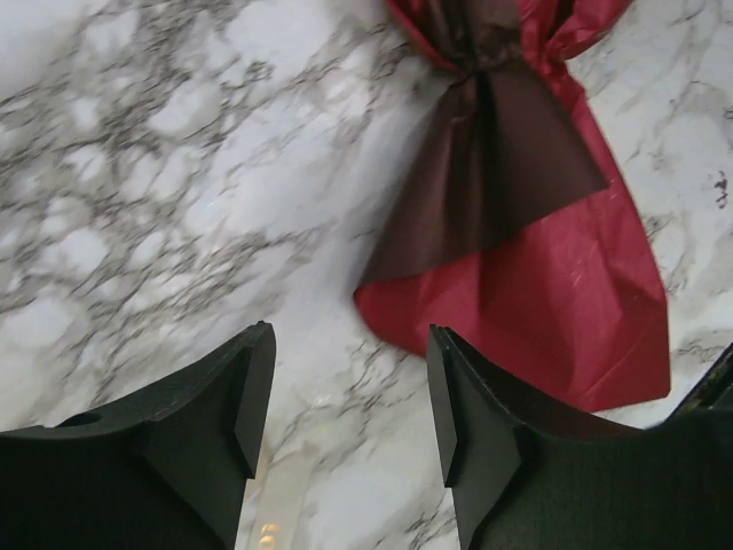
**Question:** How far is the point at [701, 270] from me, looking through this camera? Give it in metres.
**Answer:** 0.307

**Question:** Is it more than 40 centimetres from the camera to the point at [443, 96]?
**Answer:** no

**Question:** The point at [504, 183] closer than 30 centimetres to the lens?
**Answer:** yes

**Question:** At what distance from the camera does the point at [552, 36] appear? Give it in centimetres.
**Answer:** 21.5

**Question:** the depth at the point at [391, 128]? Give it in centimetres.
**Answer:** 25.2

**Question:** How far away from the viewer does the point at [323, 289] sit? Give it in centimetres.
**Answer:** 25.8

